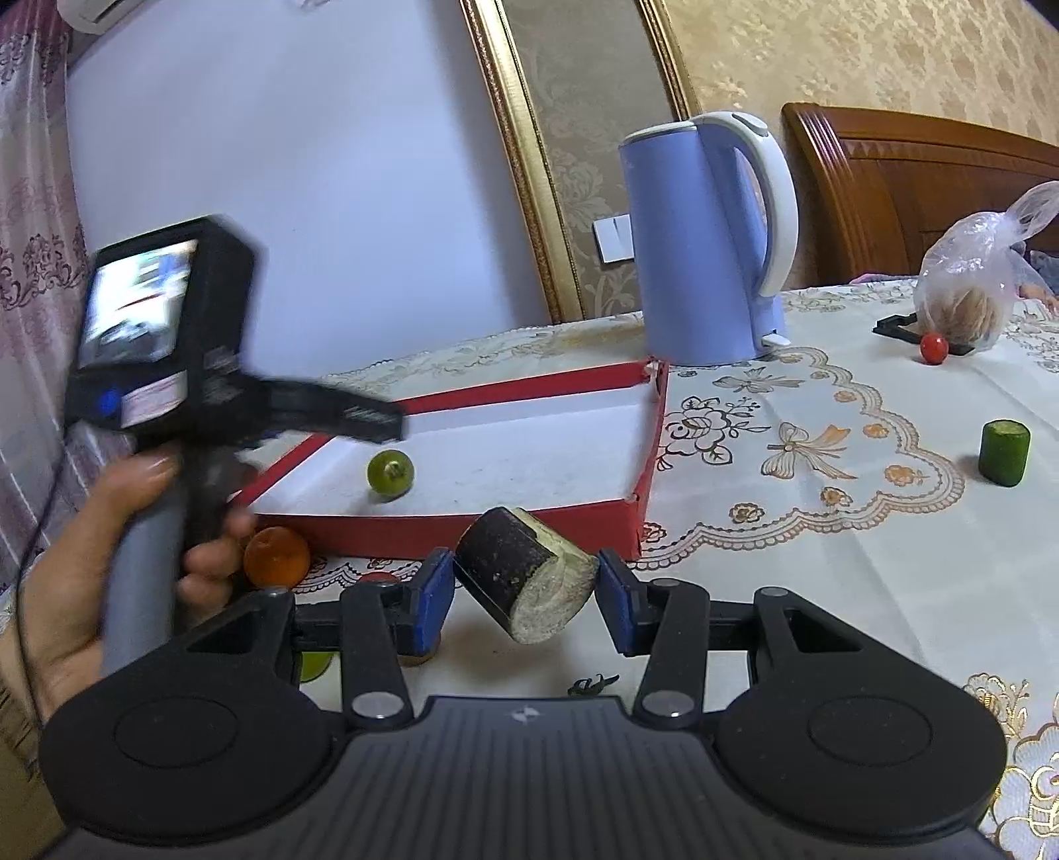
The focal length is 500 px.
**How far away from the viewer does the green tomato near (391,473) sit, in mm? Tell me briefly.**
The distance from the camera to the green tomato near (391,473) is 328 millimeters.

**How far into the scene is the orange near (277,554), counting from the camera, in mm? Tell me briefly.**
From the lens, the orange near (277,554) is about 275 millimeters away.

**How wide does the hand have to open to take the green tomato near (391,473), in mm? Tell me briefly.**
The physical width of the green tomato near (391,473) comes out to 33 millimeters.

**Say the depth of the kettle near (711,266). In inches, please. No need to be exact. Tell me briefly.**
The camera sees the kettle near (711,266) at a depth of 16 inches.

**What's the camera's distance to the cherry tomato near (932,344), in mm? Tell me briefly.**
The camera sees the cherry tomato near (932,344) at a depth of 310 millimeters.

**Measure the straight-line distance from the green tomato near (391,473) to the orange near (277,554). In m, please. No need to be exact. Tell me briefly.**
distance from the green tomato near (391,473) to the orange near (277,554) is roughly 0.09 meters

